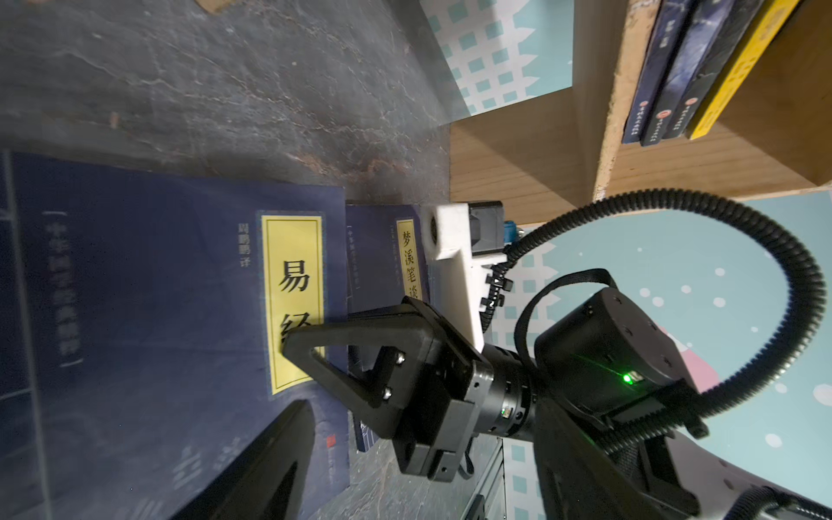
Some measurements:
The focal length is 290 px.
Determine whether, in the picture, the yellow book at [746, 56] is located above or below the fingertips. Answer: above
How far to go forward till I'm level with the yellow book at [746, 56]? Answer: 129 mm
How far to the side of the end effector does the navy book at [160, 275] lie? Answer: left by 105 mm
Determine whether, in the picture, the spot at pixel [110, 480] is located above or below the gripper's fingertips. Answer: below
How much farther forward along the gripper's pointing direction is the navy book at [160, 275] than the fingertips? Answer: 41 mm
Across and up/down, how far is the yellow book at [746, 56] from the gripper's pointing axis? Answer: right by 187 mm, then up by 106 mm
